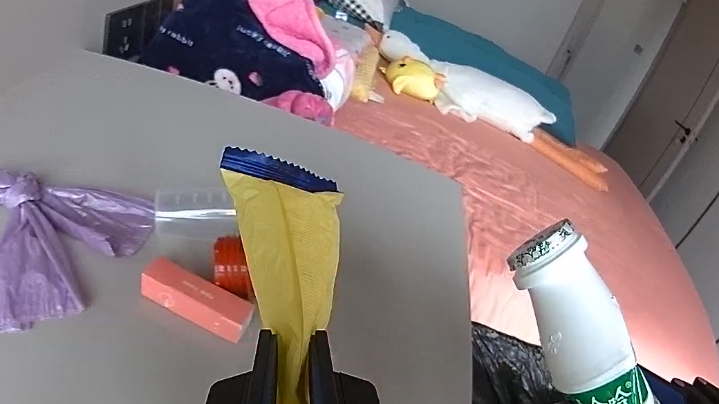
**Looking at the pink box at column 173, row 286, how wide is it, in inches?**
1.0 inches.

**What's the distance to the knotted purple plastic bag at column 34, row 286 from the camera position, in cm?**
21.3 centimetres.

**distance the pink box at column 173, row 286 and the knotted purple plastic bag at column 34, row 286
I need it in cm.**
8.4 centimetres.

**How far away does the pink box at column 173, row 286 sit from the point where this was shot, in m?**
0.231 metres.

